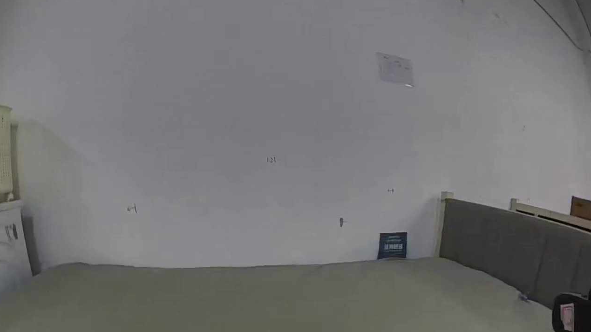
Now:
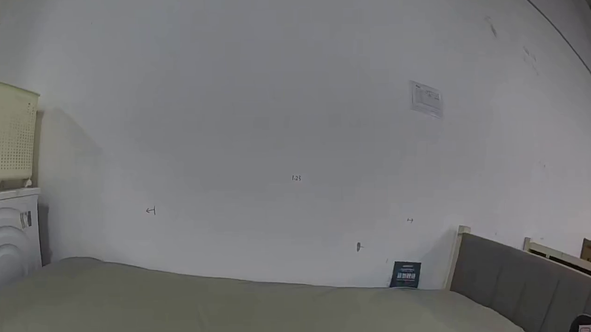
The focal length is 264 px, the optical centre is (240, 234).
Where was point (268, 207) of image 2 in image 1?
[247, 192]
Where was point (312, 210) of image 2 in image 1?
[291, 190]
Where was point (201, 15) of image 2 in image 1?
[163, 11]
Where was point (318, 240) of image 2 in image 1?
[300, 220]
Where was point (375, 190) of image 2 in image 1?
[352, 164]
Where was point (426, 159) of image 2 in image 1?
[401, 129]
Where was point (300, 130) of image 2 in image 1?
[270, 113]
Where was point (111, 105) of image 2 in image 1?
[83, 110]
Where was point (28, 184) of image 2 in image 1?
[10, 198]
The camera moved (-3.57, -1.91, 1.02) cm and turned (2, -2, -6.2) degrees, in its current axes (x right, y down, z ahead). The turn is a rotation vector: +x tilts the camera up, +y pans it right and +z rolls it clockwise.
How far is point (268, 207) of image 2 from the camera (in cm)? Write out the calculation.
Match in image 1: (247, 192)
Lens distortion: small
Corrected for the turn = (247, 192) rotated by (-2, 2, 6.2) degrees = (260, 203)
Shift in x = 260 - 268 = -8 px, too small to triangulate
Depth by eye ≈ 114.8 cm
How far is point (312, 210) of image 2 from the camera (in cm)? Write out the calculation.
Match in image 1: (291, 190)
Lens distortion: small
Corrected for the turn = (291, 190) rotated by (-2, 2, 6.2) degrees = (304, 205)
Shift in x = 304 - 312 = -8 px, too small to triangulate
Depth by eye ≈ 114.6 cm
